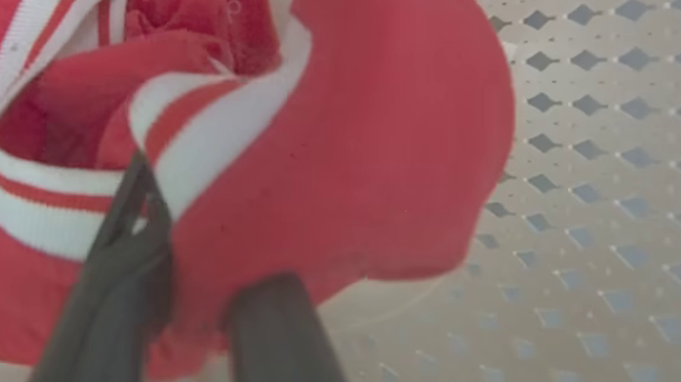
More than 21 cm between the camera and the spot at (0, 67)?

No.

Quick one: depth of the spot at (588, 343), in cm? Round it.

Approx. 18 cm.

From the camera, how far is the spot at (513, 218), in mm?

Approx. 212 mm.

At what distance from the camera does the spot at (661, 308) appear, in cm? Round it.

Approx. 17 cm.

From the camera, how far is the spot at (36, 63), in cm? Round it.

Approx. 14 cm.

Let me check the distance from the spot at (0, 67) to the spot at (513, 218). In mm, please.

Approx. 160 mm.

